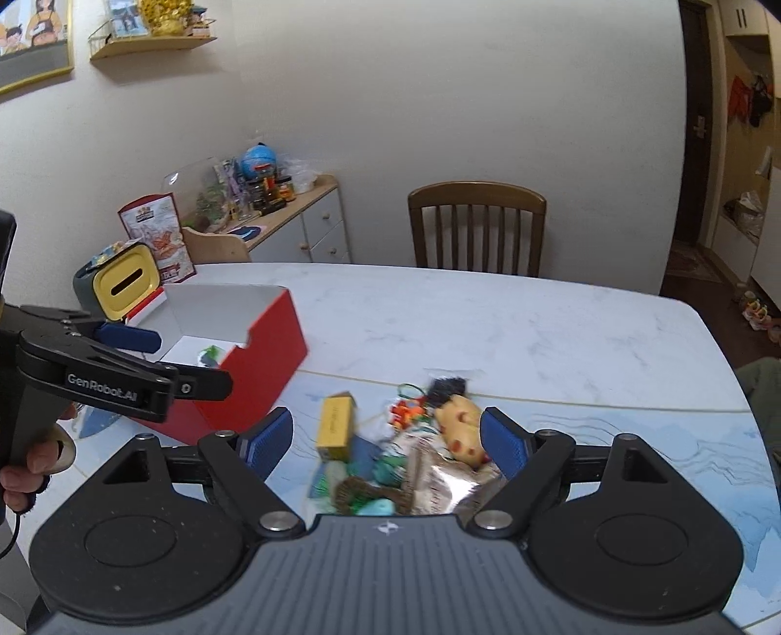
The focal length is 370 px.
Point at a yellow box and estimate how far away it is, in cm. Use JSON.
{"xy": [335, 433], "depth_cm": 36.1}
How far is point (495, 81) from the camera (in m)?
0.936
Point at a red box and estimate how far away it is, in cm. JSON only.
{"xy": [275, 329], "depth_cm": 44.2}
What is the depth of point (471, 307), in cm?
57.1
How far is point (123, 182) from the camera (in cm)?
75.5
